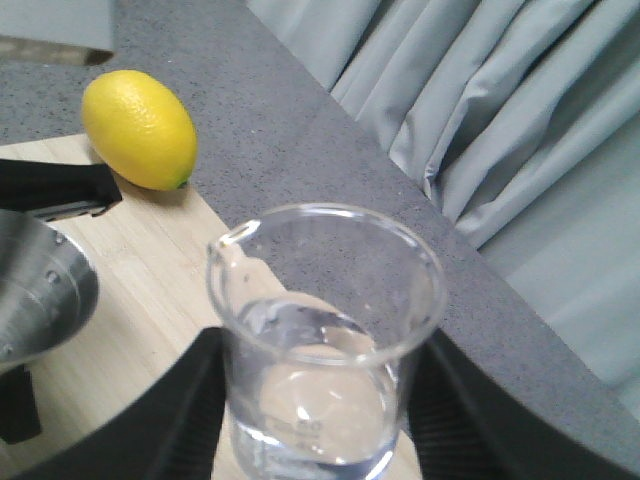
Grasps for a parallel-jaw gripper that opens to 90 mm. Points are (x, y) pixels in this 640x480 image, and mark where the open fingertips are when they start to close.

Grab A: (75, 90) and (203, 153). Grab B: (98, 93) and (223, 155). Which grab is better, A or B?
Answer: A

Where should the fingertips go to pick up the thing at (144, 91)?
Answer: [[83, 87], [200, 167]]

